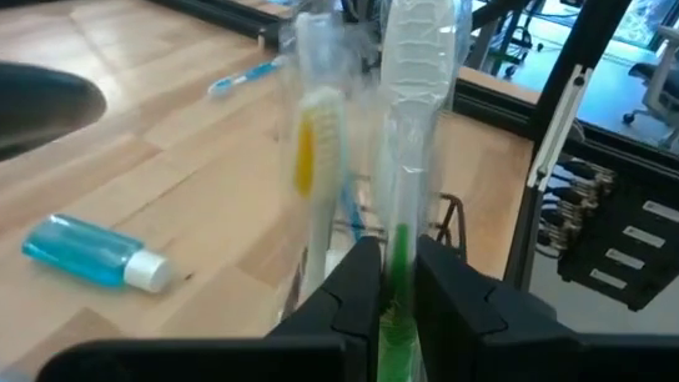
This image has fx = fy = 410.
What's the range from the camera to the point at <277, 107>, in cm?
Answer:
~47.8 centimetres
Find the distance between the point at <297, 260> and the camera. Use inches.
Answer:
~12.1 inches
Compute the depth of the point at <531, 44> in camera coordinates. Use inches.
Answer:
~117.3 inches
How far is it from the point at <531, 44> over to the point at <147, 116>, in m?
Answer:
~3.227 metres
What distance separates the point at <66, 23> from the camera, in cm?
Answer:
~57.4 centimetres
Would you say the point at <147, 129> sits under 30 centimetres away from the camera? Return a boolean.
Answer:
false
